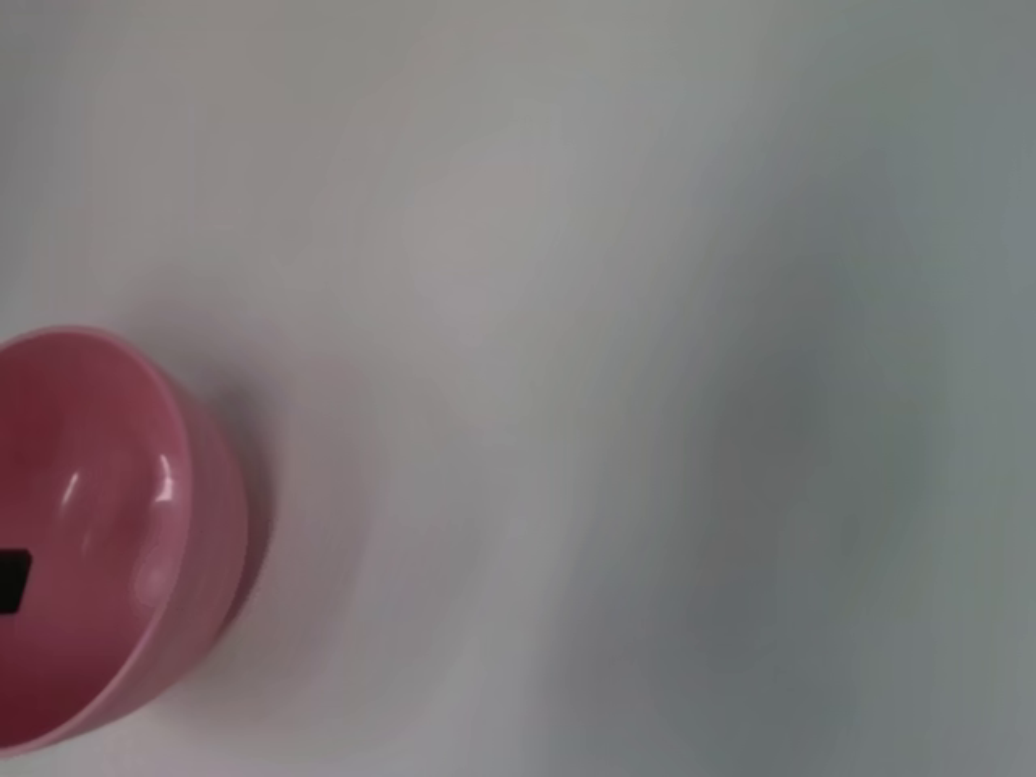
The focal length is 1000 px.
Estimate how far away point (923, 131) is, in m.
0.34
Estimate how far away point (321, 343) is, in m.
0.39
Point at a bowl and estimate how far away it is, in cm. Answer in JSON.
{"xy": [123, 533], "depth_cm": 38.6}
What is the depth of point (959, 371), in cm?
32.1
